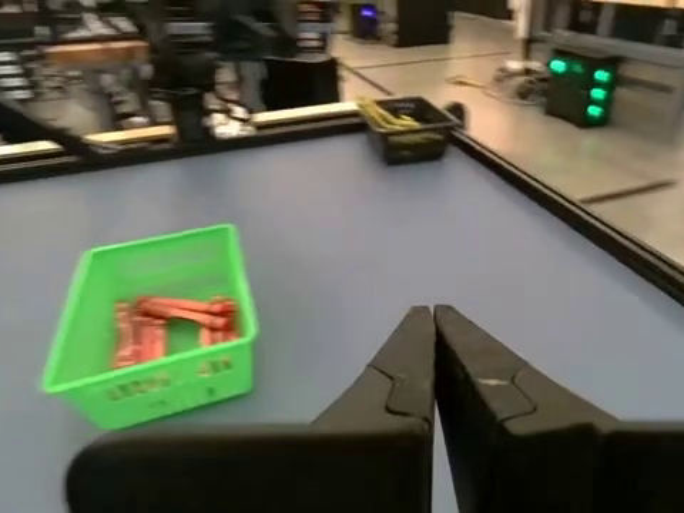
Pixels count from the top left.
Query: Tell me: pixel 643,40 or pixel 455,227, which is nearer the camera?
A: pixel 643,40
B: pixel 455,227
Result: B: pixel 455,227
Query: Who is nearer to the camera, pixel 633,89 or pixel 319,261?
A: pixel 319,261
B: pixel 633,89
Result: A: pixel 319,261
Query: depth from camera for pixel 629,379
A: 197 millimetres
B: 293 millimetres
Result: B: 293 millimetres
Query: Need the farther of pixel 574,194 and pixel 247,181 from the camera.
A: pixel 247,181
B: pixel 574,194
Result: B: pixel 574,194
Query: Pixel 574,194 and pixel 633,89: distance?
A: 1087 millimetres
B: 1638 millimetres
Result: B: 1638 millimetres
